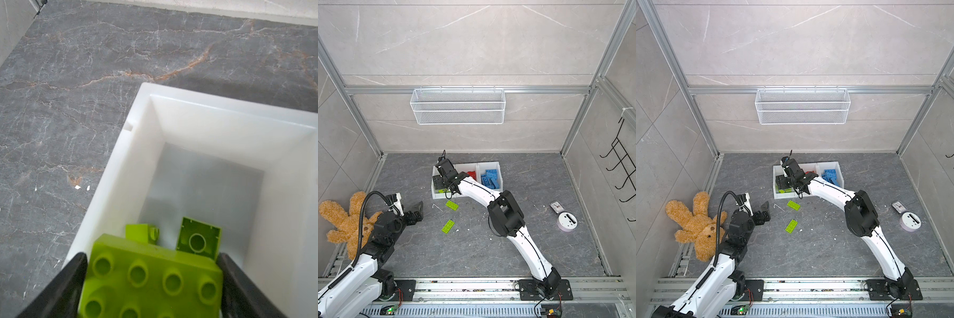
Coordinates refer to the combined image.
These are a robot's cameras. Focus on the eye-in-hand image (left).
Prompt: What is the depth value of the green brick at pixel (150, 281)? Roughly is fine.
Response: 73 mm

